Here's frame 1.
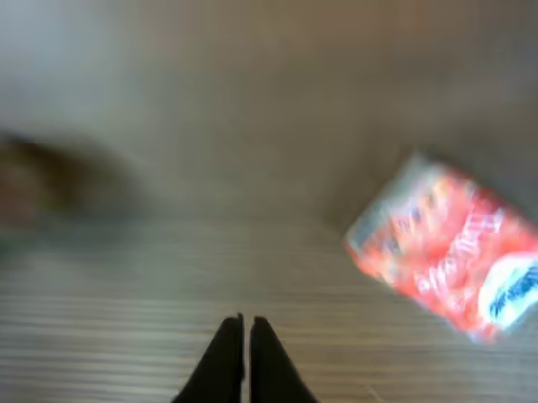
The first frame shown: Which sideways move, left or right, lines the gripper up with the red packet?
Right
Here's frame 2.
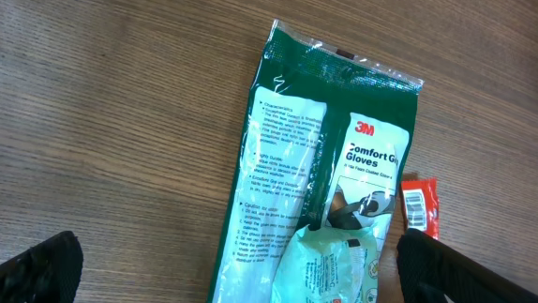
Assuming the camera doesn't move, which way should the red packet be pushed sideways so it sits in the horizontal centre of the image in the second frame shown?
Left
